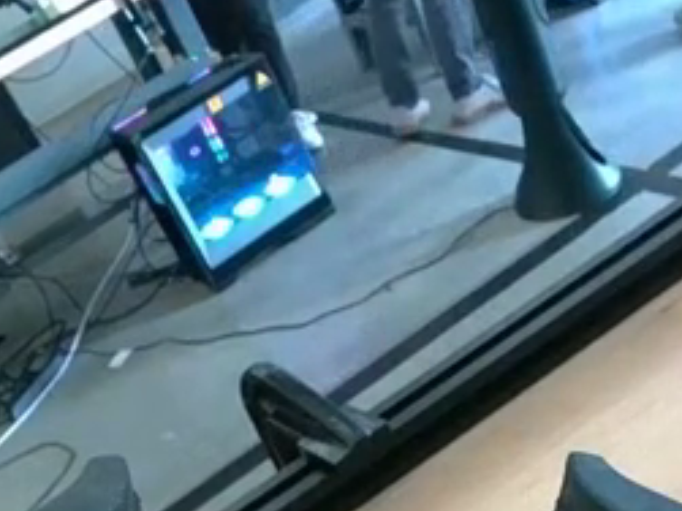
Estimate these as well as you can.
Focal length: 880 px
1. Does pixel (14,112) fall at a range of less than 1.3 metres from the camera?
No.
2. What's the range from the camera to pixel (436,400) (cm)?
32.2 centimetres.
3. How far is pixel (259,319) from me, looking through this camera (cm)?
220.2 centimetres.
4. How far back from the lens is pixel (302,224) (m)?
2.618 metres.
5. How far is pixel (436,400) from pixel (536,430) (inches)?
1.5 inches.
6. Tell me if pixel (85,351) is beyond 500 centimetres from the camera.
No.
